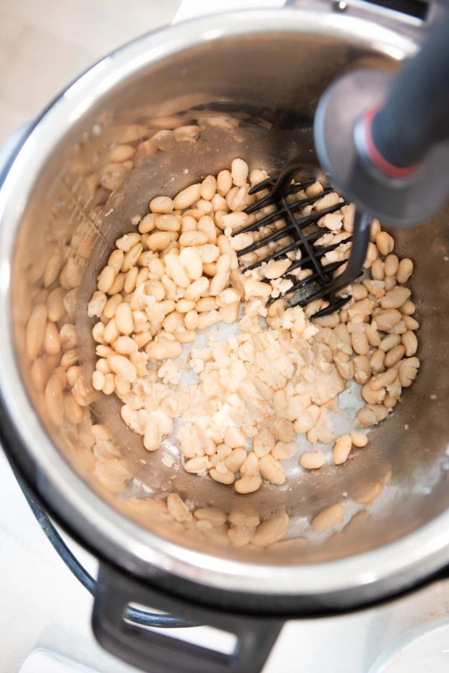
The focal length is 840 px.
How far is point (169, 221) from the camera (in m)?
0.49
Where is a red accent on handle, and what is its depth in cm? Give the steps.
Pixel: (377, 154)
Endpoints: (363, 119), (399, 177)
Size in pixels = √((399 - 363)² + (177 - 119)²) = 68 px
True size ≈ 2.6 cm
Distance from the camera = focal length · true size / size in pixels = 840 · 2.6 / 68 = 32.1 cm
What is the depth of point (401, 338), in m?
0.51
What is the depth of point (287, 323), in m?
0.50
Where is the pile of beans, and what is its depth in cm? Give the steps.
Pixel: (214, 290)
Endpoints: (98, 280), (419, 366)
Size in pixels = √((419 - 98)² + (366 - 280)²) = 332 px
True size ≈ 19.6 cm
Distance from the camera = focal length · true size / size in pixels = 840 · 19.6 / 332 = 49.6 cm
